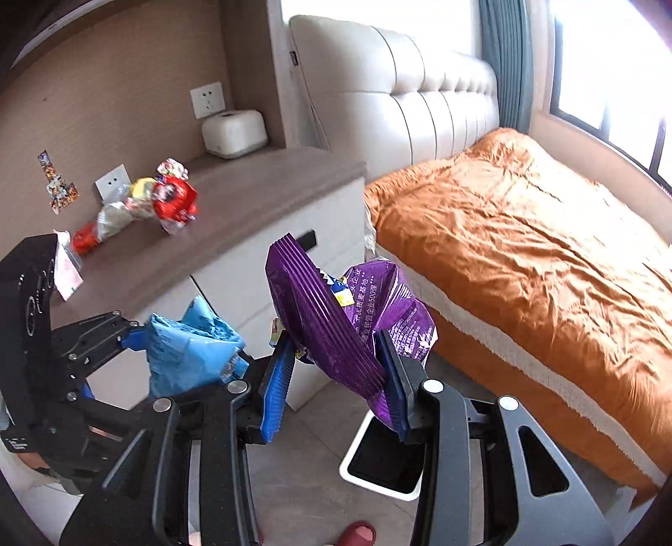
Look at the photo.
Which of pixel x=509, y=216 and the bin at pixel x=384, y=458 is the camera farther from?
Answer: pixel x=509, y=216
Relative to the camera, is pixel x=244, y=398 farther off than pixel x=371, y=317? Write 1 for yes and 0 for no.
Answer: 0
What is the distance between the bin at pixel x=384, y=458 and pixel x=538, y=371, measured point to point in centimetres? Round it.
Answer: approximately 47 centimetres
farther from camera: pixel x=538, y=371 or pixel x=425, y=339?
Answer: pixel x=538, y=371
